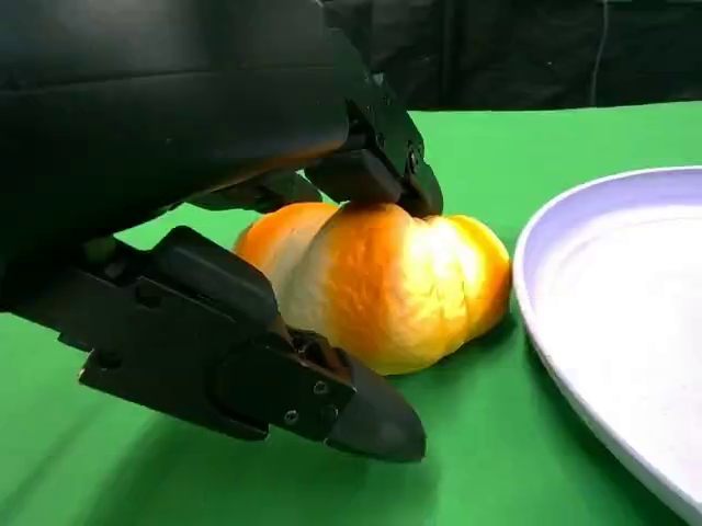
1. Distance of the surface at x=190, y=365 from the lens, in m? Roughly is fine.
~0.08 meters
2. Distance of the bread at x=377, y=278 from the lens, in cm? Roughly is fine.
~12 centimeters
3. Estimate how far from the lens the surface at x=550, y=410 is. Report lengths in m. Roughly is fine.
~0.13 meters
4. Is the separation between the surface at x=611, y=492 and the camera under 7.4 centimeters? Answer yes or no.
No
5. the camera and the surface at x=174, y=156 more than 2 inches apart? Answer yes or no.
Yes
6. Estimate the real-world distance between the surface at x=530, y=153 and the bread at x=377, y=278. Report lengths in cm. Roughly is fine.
~23 centimeters
